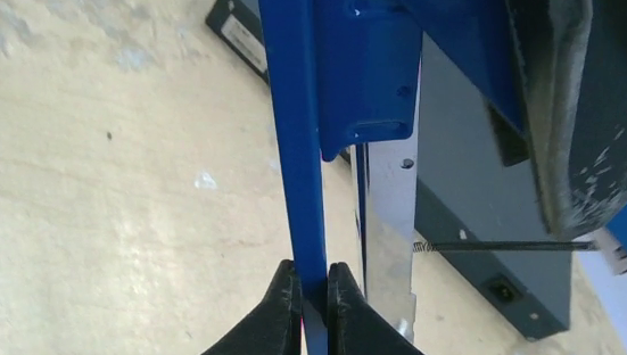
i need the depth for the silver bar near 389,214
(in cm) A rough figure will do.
The camera is 13cm from the silver bar near 389,214.

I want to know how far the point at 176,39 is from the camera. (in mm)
About 413mm.

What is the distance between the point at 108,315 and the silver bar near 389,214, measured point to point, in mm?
It comes to 202mm.

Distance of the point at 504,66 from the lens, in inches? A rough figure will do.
Close to 4in.

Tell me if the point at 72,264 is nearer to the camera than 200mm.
No.

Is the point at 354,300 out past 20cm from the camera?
No.

